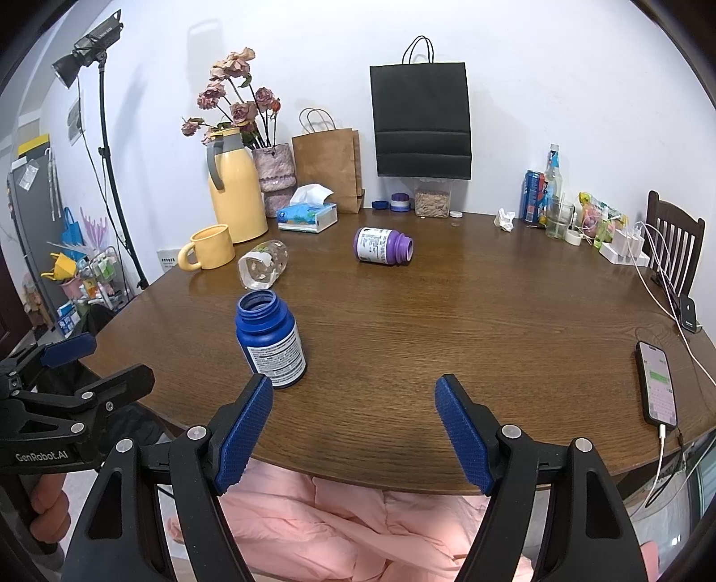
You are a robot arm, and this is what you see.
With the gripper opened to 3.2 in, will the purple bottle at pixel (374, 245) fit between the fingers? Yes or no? yes
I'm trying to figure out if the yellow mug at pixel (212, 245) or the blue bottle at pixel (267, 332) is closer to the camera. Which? blue bottle
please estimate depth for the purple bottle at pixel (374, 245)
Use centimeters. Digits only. 47.1
